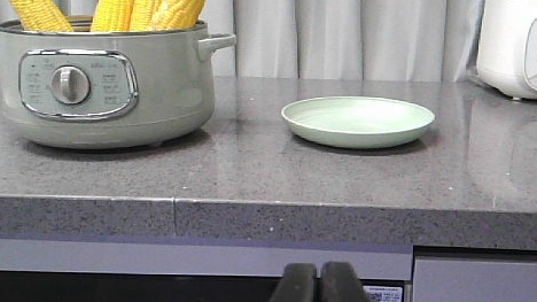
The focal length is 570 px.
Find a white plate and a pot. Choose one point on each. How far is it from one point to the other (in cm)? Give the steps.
White plate: at (341, 122), depth ≈ 77.2 cm
Pot: at (79, 88), depth ≈ 58.5 cm
Difference across the image ≈ 27.5 cm
Depth difference = 77.2 - 58.5 = 18.7 cm
Straight-line distance = √(difference across the image² + depth difference²) = √(27.5² + 18.7²) = 33.3 cm
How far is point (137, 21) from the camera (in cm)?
74.4
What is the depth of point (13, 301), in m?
0.581
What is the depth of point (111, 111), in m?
0.601
